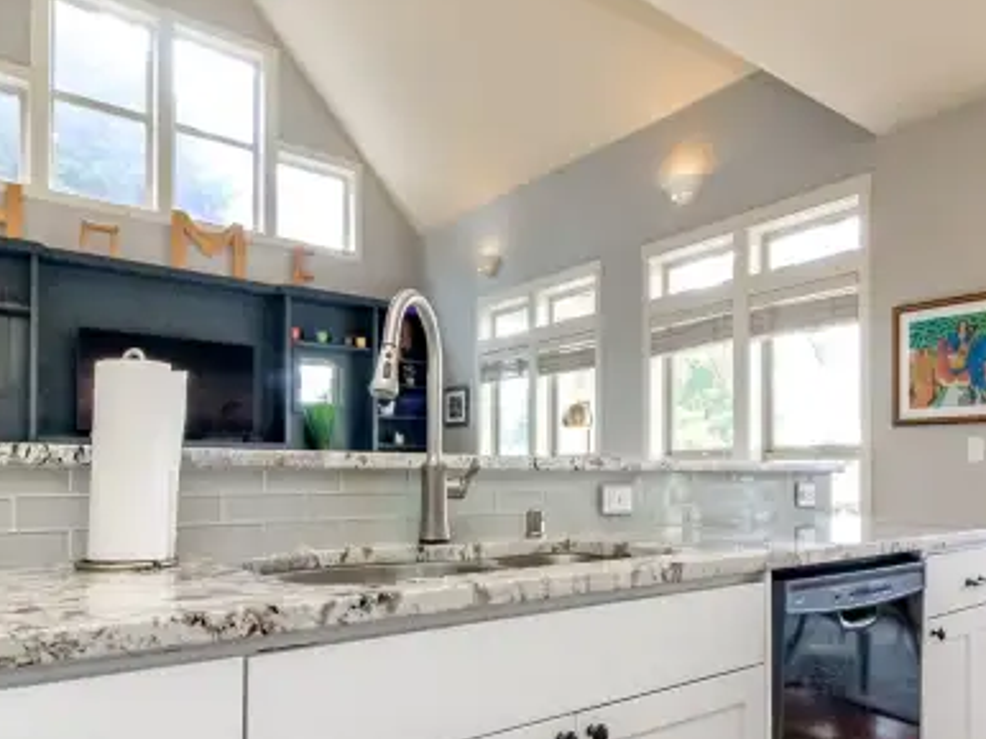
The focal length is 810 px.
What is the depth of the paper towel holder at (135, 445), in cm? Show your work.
Edge pixels: (140, 349), (125, 568)
Physical size ≈ 31.9 cm
Size in pixels = √((140 - 125)² + (568 - 349)²) = 220 px
Depth = focal length × physical size / size in pixels = 810 × 31.9 / 220 = 117.5 cm
